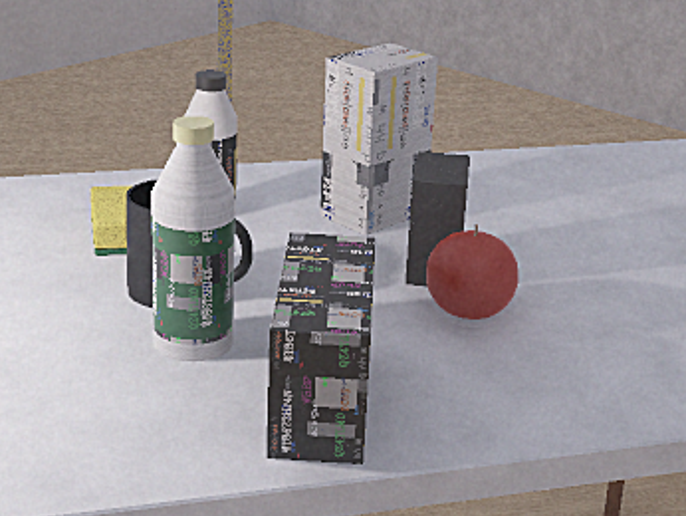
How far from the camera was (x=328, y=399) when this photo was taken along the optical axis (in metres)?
0.844

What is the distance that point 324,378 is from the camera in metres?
0.837

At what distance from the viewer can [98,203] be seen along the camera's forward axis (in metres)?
1.177

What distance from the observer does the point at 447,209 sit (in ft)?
3.565

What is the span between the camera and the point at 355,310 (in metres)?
0.854

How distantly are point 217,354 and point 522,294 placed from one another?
290 mm

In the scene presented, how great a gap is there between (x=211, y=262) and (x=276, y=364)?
145mm

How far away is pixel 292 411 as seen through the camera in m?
0.849

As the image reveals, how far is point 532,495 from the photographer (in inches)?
95.24

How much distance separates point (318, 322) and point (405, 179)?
1.377 ft

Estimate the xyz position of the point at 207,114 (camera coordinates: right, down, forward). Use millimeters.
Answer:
(-129, -137, 1189)

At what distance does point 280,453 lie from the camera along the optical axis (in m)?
0.863

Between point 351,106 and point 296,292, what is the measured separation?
1.151ft

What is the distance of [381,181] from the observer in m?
1.206

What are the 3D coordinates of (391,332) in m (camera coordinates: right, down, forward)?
(0.040, 0.061, 1.039)

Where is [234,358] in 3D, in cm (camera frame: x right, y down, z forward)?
(-8.5, 7.8, 98.9)
